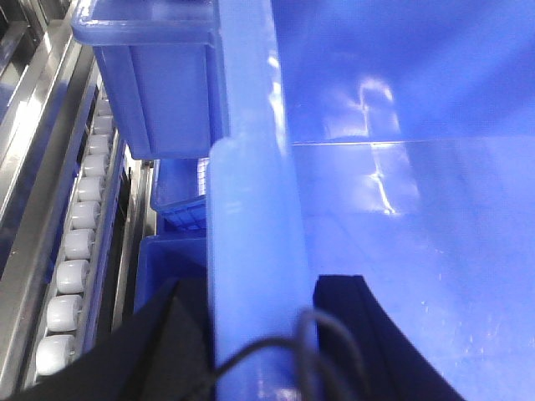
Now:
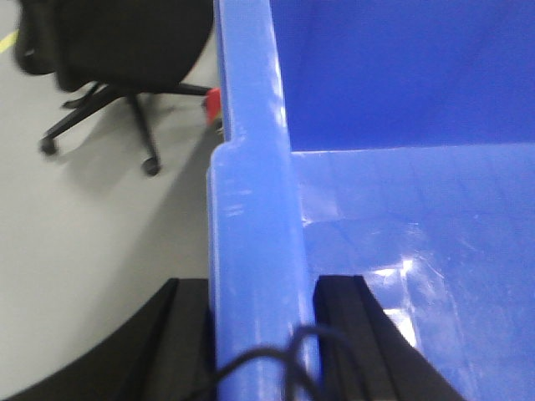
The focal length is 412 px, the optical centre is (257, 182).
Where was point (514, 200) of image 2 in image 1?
[513, 188]
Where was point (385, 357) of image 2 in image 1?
on the gripper
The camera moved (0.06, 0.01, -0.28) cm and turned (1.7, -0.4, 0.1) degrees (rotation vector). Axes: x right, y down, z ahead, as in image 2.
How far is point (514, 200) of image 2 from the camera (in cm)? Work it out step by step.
Match in image 1: (513, 188)
Lens distortion: small
Corrected for the turn = (513, 188) rotated by (-1.7, 0.4, -0.1) degrees = (517, 200)
Disparity in x = 517 - 514 = 3 px, too small to triangulate
Depth by eye ≈ 32.2 cm
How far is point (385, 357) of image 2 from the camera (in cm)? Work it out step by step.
Match in image 1: it moves with the camera, so can't triangulate
Depth by eye ≈ 7.9 cm
